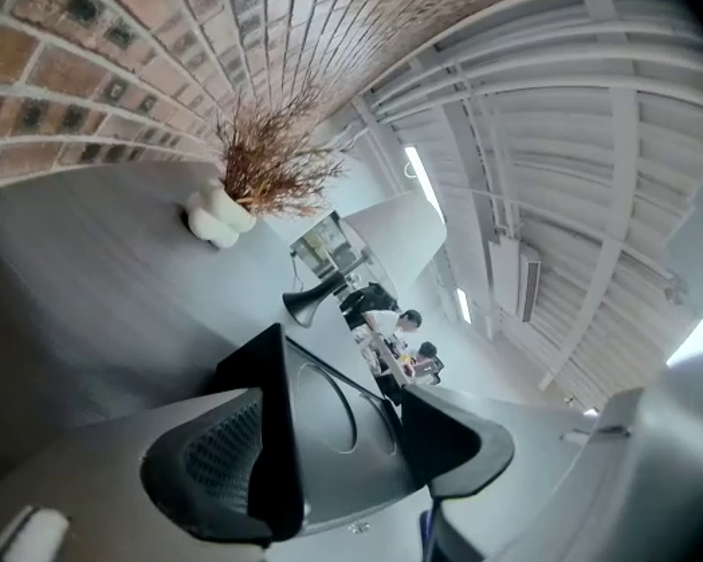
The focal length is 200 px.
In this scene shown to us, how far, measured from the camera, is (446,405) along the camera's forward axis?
0.081m

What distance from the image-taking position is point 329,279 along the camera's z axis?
1.453 feet

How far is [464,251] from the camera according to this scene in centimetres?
336.7

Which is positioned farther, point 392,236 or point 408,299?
point 408,299

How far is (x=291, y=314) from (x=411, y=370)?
1546 millimetres

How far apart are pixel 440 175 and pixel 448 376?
3.800 meters

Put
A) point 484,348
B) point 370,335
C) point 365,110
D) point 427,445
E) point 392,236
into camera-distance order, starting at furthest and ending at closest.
1. point 484,348
2. point 365,110
3. point 370,335
4. point 392,236
5. point 427,445

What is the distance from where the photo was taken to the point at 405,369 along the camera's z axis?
1638mm

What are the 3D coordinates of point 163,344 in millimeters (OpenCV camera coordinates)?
(-153, 52, 121)

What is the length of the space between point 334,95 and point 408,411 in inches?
86.36

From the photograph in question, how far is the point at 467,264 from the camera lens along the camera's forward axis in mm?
3546

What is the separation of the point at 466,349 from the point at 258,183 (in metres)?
4.925

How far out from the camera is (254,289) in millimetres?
334

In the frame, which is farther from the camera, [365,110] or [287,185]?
[365,110]

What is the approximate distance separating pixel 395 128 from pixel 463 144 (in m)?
1.384

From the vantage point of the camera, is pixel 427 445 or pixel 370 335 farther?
pixel 370 335

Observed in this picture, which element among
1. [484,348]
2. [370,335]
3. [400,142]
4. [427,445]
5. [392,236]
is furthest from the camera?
[484,348]

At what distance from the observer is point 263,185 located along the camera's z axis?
253 millimetres

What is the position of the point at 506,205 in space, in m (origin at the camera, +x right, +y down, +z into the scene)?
(1.757, -0.838, 1.958)

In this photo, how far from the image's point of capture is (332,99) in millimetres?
1571

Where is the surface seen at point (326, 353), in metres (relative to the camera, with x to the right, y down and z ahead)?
(-0.055, 0.167, 0.448)

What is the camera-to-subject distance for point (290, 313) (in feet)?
1.338

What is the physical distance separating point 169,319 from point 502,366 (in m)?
5.052
